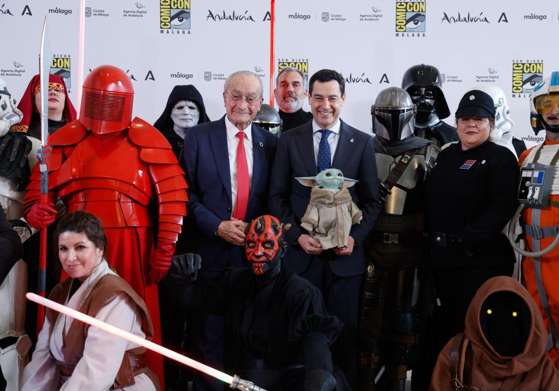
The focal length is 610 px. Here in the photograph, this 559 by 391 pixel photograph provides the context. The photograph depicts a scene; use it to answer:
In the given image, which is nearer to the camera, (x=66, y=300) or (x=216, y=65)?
(x=66, y=300)

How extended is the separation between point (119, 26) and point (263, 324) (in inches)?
142

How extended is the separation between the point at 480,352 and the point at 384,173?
124cm

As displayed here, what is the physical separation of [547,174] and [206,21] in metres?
3.31

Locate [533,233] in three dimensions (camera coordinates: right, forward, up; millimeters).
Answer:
(1297, 3119, -197)

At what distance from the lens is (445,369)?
2732 mm

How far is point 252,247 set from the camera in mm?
2484

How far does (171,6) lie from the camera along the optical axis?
17.3 ft

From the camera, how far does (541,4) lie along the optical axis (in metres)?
5.35

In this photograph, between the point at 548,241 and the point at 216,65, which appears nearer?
the point at 548,241

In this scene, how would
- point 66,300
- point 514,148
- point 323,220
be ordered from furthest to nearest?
point 514,148, point 323,220, point 66,300

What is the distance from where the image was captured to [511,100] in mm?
5402

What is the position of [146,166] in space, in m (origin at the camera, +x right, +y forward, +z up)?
(-0.68, 3.14, 0.15)

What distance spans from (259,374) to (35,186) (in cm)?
149

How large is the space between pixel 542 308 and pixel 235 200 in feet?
5.53

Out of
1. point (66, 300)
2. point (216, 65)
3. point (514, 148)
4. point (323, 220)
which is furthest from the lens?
point (216, 65)

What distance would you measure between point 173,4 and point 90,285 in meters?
3.46

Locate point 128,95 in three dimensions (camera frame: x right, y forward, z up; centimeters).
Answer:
(-76, 308, 51)

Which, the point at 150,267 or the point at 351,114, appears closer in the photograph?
the point at 150,267

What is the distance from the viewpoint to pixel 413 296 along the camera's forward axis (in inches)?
138

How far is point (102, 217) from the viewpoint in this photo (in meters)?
3.01

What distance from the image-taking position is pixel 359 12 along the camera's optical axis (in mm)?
5344

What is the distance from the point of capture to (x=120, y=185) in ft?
9.98
